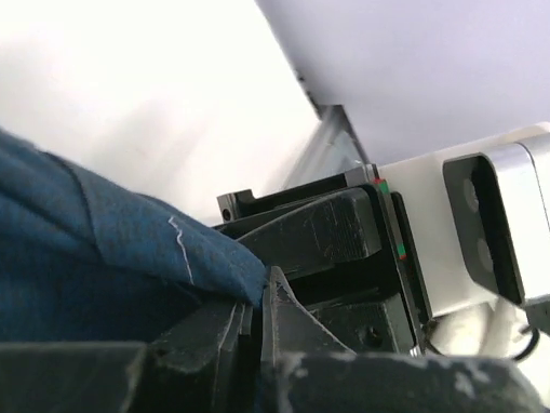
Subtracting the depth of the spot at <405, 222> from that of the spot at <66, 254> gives -3.6 cm.
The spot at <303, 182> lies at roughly 70.7 cm from the camera.
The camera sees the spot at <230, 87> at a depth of 58.1 cm.
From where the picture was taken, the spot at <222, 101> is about 56.9 cm away.
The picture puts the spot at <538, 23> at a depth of 52.9 cm.
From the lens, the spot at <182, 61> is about 51.9 cm away.
